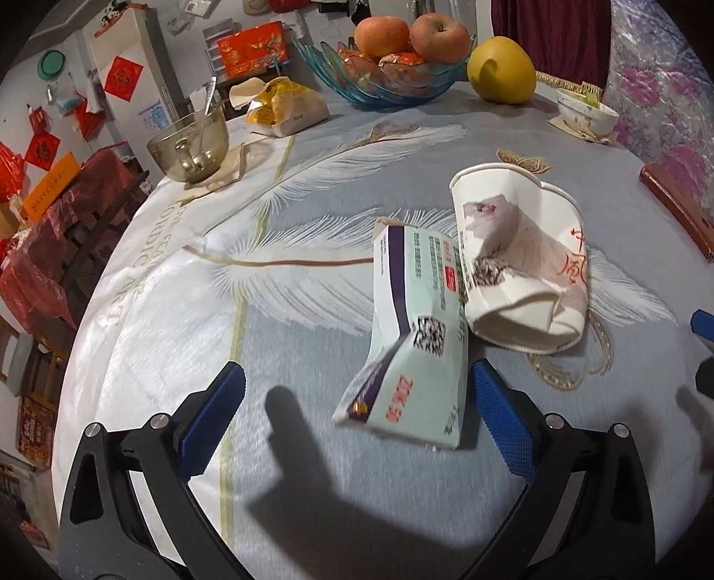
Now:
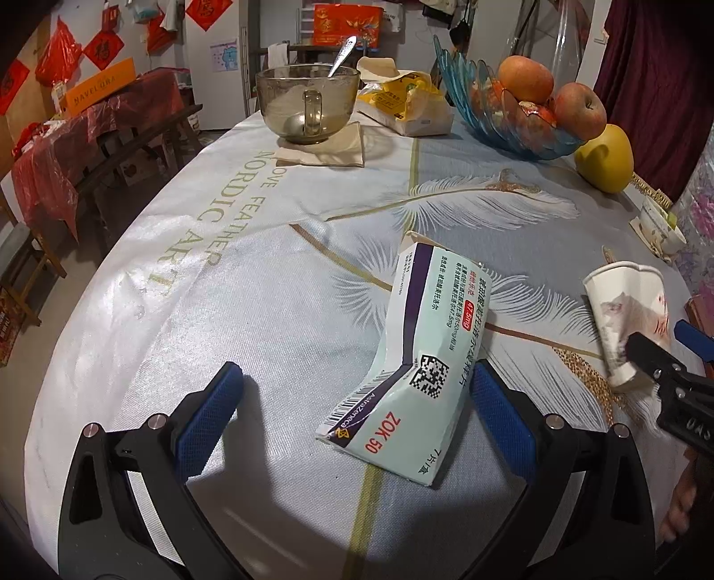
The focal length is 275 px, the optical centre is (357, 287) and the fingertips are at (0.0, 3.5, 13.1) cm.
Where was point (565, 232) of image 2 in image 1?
[443, 153]
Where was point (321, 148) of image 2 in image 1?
[212, 178]
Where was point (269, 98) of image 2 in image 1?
[164, 157]
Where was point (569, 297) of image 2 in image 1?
[437, 209]
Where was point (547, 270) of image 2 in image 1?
[409, 194]
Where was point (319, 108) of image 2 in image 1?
[192, 151]
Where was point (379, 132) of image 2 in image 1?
[263, 143]
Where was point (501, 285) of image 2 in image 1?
[345, 225]
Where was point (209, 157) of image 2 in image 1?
[139, 218]
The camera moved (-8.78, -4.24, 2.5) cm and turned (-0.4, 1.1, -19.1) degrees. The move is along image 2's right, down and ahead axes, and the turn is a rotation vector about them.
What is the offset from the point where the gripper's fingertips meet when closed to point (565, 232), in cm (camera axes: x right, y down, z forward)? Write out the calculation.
Same point in image 1: (443, 153)
Lens distortion: too large to triangulate
Depth by eye ≈ 20.7 cm
Right of the camera ≈ 20.2 cm
Down from the camera ≈ -5.4 cm
From the fingertips = (right, down, depth) - fingertips = (20.2, -5.4, 20.7) - (0.0, 3.5, 13.1) = (20.2, -8.9, 7.6) cm
Is that point where the fingertips would close? no
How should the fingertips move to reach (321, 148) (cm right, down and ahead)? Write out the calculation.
Same point in image 1: (212, 178)
Lens distortion: too large to triangulate
Depth by eye ≈ 24.0 cm
Right of the camera ≈ -3.4 cm
Down from the camera ≈ -13.4 cm
From the fingertips = (right, down, depth) - fingertips = (-3.4, -13.4, 24.0) - (0.0, 3.5, 13.1) = (-3.4, -16.9, 10.9) cm
Is that point where the fingertips would close? no
